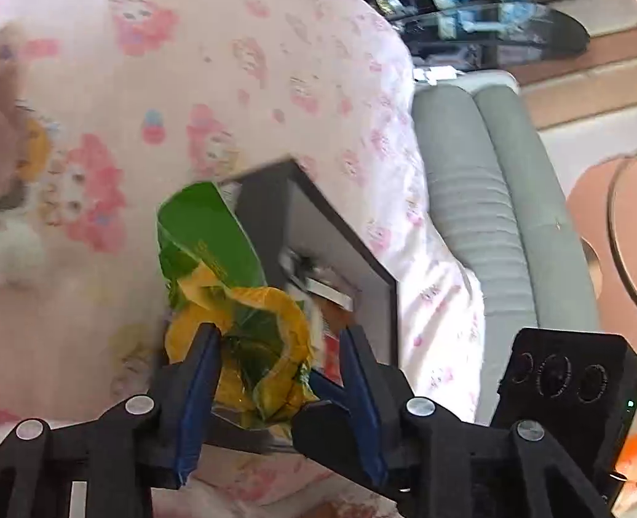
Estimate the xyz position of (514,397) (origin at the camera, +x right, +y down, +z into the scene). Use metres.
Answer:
(0.107, 0.074, 0.175)

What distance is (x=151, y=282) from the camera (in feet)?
0.86

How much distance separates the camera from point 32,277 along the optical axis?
0.18 m

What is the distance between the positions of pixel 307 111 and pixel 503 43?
6.586 feet

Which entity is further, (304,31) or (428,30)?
(428,30)

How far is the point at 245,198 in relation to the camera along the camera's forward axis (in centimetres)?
30.3

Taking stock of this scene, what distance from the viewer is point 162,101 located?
29.2 cm

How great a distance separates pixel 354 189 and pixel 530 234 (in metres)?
0.74

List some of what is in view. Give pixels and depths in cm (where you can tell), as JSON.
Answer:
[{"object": "black box", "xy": [342, 256]}, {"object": "sweet corn packet", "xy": [240, 323], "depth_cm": 14.0}, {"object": "bed", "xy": [219, 22], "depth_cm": 39.4}]

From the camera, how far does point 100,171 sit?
23.2cm

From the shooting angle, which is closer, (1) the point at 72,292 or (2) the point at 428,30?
(1) the point at 72,292

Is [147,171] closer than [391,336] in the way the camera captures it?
Yes

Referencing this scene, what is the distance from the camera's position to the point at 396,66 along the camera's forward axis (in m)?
1.11

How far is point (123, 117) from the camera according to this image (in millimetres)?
254

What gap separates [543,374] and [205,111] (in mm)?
360

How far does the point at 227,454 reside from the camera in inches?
12.28

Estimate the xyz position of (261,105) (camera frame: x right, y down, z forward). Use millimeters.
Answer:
(-71, -199, 459)

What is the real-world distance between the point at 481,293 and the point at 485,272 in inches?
3.73
